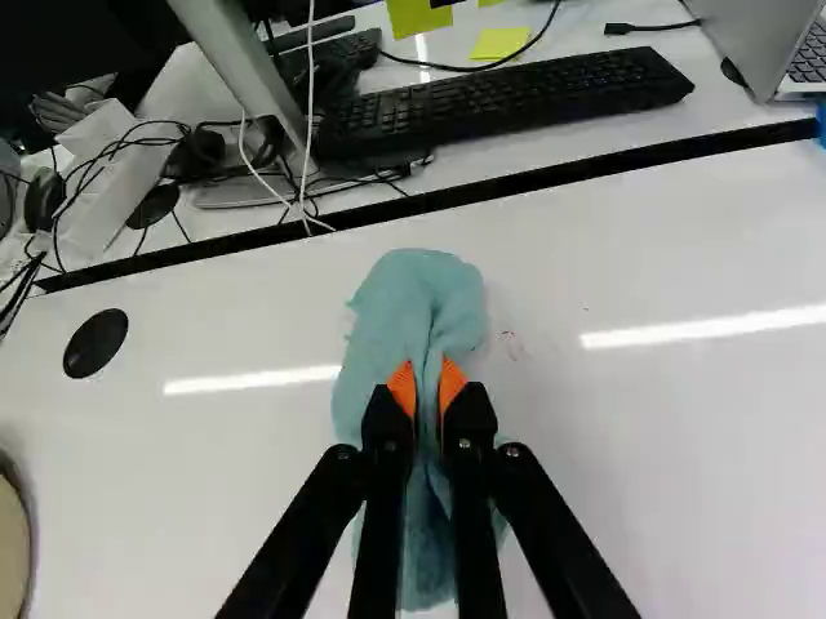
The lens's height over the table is 256 mm.
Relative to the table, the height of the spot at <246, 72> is 136 mm.
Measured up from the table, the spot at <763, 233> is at 0 mm.
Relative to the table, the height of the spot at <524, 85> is 33 mm.
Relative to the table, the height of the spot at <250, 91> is 120 mm.
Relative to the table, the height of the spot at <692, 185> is 0 mm.
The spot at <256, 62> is 139 mm above the table.
